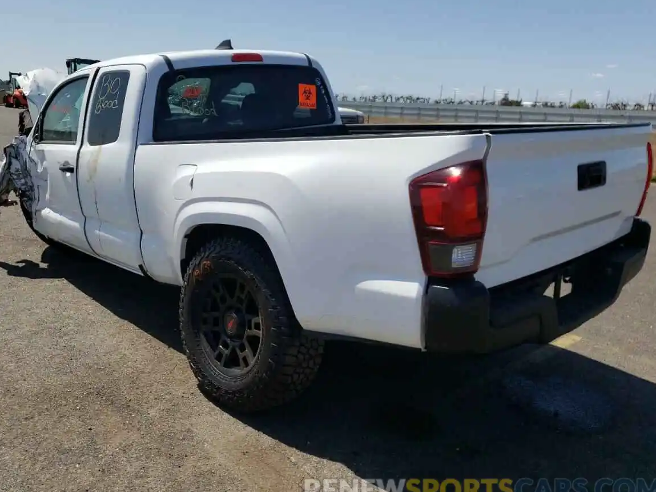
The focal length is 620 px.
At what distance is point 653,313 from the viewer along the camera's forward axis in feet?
16.6

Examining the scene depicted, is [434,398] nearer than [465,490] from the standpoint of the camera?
No

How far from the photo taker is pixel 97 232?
453cm

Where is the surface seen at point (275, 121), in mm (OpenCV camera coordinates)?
(-388, -919, 4580)

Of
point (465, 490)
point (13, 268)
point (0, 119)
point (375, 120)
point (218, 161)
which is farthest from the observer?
point (375, 120)

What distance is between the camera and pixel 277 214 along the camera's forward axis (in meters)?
2.95

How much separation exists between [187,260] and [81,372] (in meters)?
0.99

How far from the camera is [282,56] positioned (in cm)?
476

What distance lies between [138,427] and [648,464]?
2546mm

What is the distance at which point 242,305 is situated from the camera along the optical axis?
3.30 meters

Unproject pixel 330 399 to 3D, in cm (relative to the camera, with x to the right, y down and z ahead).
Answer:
(2, 89, 361)

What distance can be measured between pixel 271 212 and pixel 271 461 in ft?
3.93

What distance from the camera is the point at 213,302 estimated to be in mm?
3514

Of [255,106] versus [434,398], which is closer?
[434,398]

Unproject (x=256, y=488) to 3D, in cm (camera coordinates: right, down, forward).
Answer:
(-32, 109, 277)

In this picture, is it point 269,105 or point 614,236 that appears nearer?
point 614,236

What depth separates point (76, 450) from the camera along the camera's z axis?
3.02 meters

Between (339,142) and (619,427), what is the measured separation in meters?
2.16

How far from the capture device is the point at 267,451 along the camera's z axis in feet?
10.1

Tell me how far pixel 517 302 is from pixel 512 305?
41 mm

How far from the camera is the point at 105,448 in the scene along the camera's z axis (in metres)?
3.05

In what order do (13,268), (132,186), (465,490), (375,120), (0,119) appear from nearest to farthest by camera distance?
1. (465,490)
2. (132,186)
3. (13,268)
4. (0,119)
5. (375,120)

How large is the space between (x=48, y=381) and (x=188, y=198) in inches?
56.6
